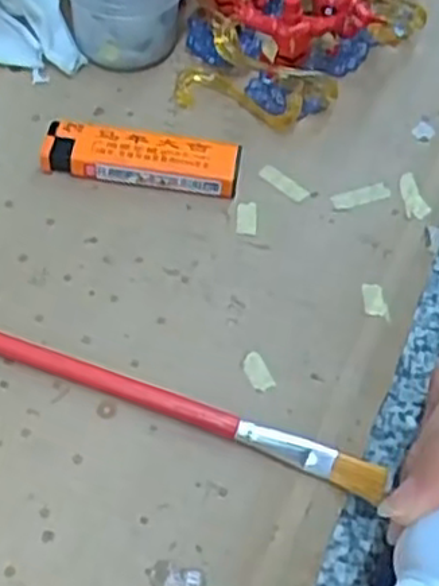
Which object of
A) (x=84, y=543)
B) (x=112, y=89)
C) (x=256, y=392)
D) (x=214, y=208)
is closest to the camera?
(x=84, y=543)

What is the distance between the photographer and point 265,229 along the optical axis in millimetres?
341

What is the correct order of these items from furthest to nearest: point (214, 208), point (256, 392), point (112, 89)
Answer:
point (112, 89) > point (214, 208) > point (256, 392)

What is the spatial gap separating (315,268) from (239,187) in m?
0.046

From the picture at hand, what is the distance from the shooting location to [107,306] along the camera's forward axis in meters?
0.317

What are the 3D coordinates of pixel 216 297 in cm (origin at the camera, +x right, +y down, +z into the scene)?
(-0.1, 0.1, 32.2)

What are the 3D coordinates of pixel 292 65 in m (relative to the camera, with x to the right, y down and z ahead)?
(0.032, -0.098, 0.365)

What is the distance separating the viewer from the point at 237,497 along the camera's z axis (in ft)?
0.928

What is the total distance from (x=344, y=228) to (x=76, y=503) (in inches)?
5.92

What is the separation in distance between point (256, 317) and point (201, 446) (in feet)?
0.179

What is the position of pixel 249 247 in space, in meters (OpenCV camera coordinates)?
(0.012, -0.018, 0.336)

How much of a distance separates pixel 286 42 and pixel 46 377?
6.74 inches

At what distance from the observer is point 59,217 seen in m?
0.337

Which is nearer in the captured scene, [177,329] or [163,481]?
[163,481]

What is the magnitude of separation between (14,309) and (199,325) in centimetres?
6.9

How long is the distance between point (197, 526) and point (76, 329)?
83 millimetres

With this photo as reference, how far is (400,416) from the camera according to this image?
1.033 feet

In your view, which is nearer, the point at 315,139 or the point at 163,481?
the point at 163,481

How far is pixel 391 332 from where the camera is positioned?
323 millimetres

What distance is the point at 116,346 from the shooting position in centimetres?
30.8

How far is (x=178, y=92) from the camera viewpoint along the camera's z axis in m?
0.380

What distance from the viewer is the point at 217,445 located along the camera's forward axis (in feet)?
0.957

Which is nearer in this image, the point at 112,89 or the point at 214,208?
the point at 214,208
